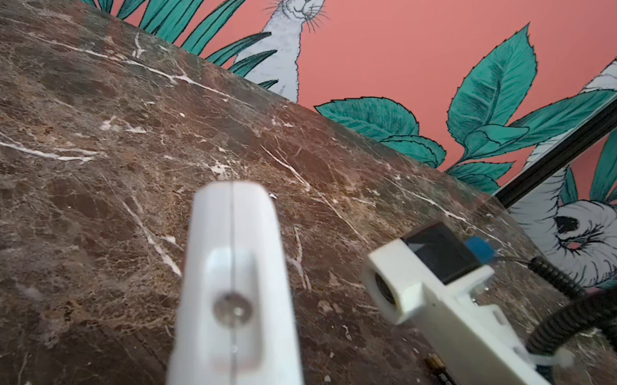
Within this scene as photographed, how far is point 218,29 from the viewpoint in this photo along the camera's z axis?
522mm

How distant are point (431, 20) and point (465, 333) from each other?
0.57 meters

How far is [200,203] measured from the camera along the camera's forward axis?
9.6 cm

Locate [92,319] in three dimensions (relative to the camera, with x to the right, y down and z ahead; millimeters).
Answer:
(-127, 70, 176)

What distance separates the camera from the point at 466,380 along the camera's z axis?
176mm

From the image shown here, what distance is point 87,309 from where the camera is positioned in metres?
0.18

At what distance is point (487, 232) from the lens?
69.2 centimetres

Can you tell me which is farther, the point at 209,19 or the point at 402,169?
the point at 402,169

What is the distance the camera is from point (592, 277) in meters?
0.79

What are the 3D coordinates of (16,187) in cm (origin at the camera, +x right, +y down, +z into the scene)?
(-19.9, -0.3, 19.5)

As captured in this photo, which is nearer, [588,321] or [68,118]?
[588,321]

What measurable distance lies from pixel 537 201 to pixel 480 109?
27.5 centimetres

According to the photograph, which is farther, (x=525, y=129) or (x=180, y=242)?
(x=525, y=129)

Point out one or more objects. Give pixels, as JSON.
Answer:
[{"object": "remote control", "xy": [234, 322]}, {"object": "batteries", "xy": [441, 376]}]

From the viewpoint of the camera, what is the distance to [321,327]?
11.37 inches

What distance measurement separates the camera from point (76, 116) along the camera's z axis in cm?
27.0

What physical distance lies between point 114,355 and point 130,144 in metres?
0.18

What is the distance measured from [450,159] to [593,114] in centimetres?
28.2
